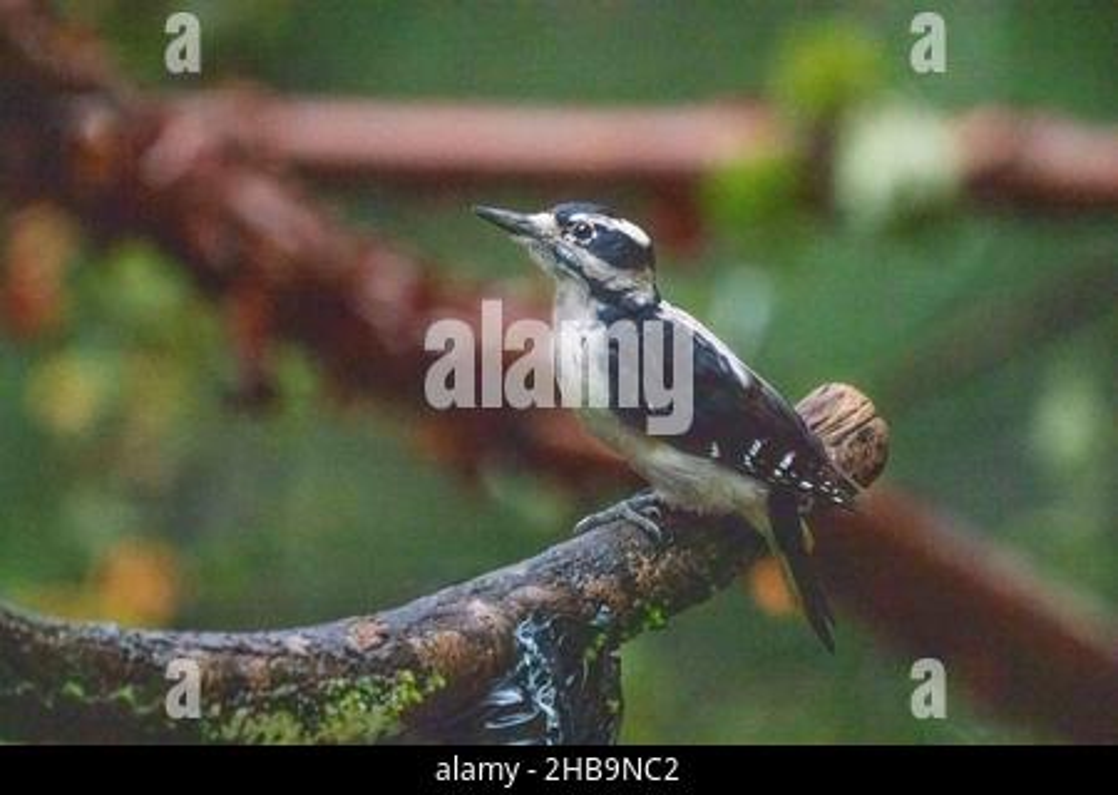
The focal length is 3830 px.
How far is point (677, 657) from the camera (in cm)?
164.1
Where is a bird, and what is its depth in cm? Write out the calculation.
Position in the image: (724, 396)
Endpoints: (495, 207), (833, 649)
Size in the image = √((833 - 495)² + (649 - 207)²) = 556 px
Physical size ≈ 18.8 cm
Depth = focal length · physical size / size in the image = 3830 · 18.8 / 556 = 129.5 cm
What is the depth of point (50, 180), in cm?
171.3
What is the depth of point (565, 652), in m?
1.30
